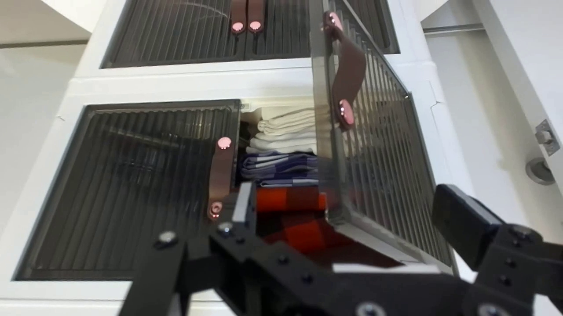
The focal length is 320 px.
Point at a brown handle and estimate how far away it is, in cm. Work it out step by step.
Location: (223, 156)
Opposite edges: (209, 177), (230, 179)
Span in pixels = √((230 - 209)² + (179 - 177)²) = 21 px
Real span ≈ 2.1 cm
Depth = focal length · real span / span in pixels = 320 · 2.1 / 21 = 32.0 cm
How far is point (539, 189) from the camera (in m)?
0.603
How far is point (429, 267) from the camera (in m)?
0.227
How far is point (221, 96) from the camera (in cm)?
37.7
